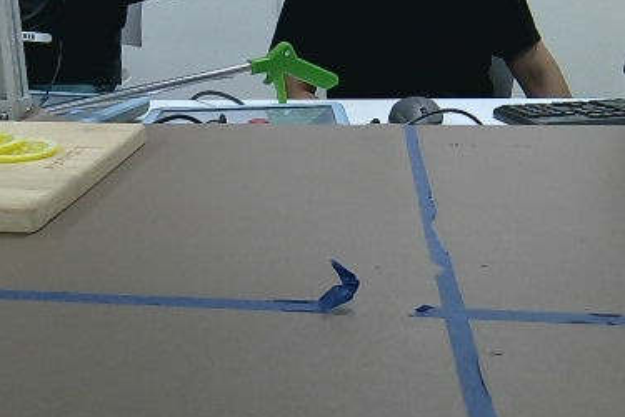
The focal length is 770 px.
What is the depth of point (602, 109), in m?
1.168
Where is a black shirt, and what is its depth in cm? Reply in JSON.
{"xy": [419, 27], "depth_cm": 161.3}
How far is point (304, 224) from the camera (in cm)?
47.5
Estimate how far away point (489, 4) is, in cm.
158.8
